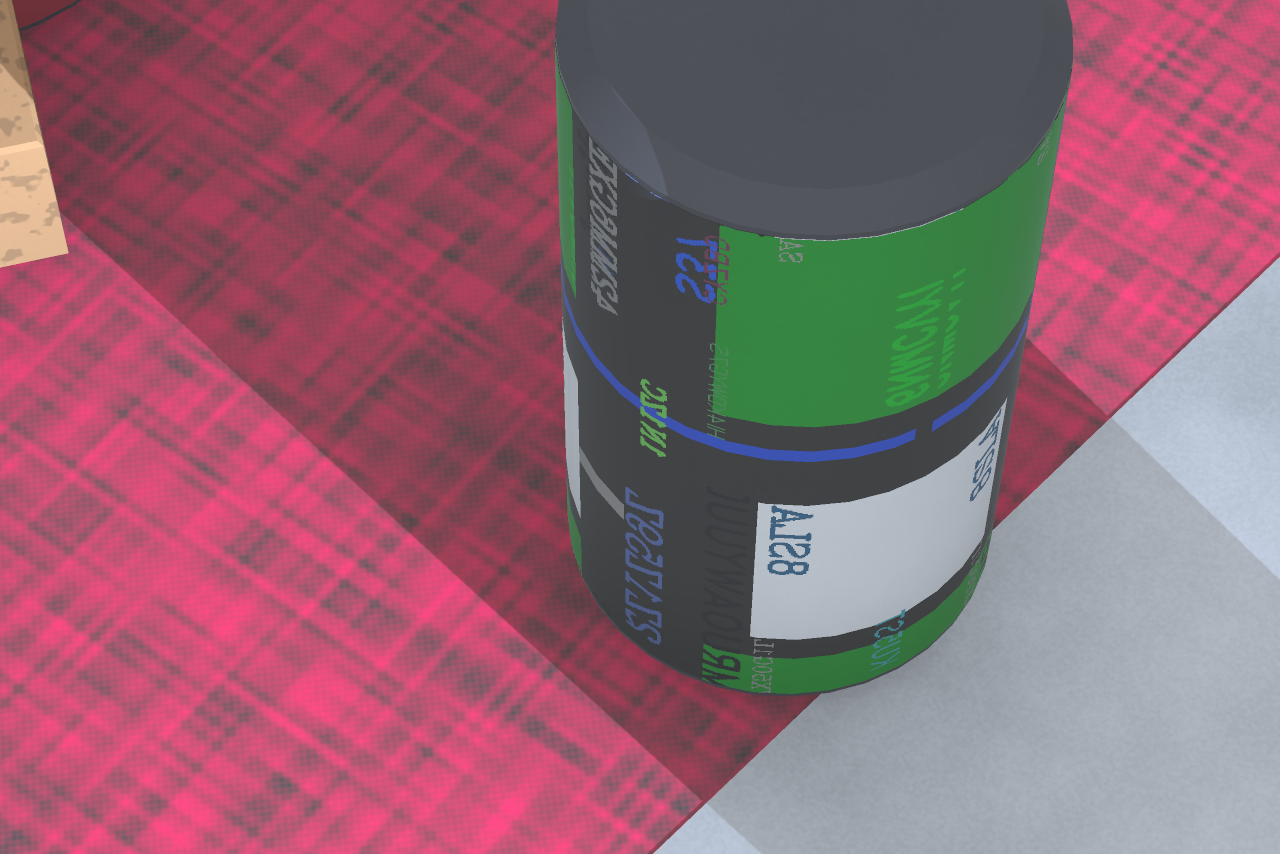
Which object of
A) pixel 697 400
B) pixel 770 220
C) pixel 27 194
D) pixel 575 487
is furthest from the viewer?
pixel 27 194

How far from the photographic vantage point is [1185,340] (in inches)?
21.14

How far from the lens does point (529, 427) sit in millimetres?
527

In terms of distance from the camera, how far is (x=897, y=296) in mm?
413

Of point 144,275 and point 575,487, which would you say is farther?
point 144,275

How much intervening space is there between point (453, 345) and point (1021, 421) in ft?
0.305

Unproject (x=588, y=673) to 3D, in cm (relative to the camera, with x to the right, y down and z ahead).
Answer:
(-0.8, 3.8, 50.1)

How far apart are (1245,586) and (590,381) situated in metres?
0.119

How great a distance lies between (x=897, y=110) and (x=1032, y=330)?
0.454 feet

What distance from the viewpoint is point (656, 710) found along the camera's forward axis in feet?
1.633

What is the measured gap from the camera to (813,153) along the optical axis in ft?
1.318

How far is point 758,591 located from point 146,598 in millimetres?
101

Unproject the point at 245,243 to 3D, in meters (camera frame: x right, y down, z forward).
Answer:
(-0.066, -0.031, 0.547)

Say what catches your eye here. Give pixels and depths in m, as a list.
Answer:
- can (796, 316): 0.414 m

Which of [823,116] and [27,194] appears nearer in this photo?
[823,116]

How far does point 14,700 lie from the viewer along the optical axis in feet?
1.635

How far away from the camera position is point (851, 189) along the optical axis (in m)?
0.399

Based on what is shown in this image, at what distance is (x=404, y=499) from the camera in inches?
20.43
